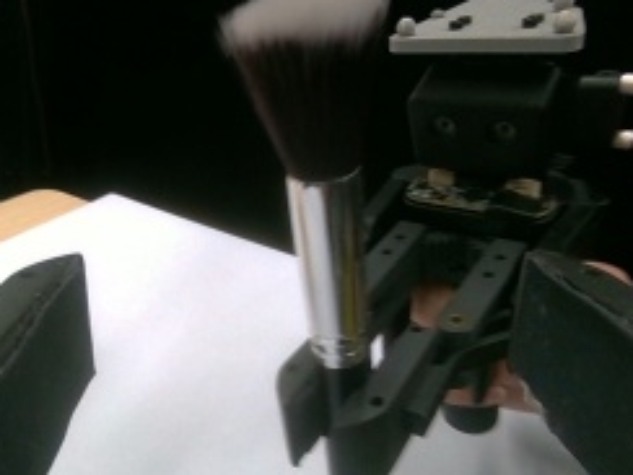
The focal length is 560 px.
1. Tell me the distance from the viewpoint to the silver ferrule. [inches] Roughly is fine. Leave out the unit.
4
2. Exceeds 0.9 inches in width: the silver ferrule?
nope
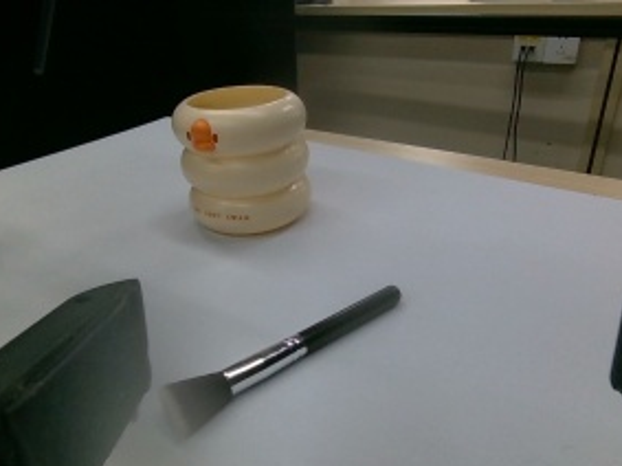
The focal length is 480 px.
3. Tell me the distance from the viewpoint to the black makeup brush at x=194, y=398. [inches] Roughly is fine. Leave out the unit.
9
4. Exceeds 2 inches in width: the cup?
yep
